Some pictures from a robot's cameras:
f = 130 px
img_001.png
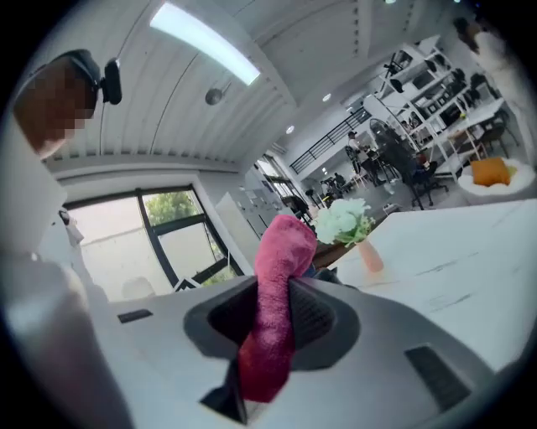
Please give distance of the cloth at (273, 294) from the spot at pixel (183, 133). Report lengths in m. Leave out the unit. 2.30
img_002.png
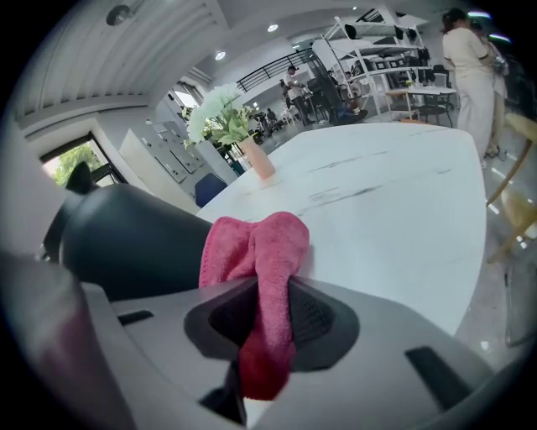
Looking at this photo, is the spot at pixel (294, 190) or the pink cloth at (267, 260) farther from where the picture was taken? spot at pixel (294, 190)
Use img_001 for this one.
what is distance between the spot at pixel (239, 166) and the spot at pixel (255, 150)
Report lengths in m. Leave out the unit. 0.60
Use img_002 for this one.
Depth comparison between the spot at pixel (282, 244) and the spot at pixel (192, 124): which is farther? spot at pixel (192, 124)
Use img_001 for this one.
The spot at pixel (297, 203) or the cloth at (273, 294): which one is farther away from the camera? spot at pixel (297, 203)
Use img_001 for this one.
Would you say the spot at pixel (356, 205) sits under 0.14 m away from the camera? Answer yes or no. no
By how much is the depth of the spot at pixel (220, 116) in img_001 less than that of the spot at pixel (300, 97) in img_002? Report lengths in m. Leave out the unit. 0.99
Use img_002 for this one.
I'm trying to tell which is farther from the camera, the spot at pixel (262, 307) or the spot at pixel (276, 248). spot at pixel (276, 248)
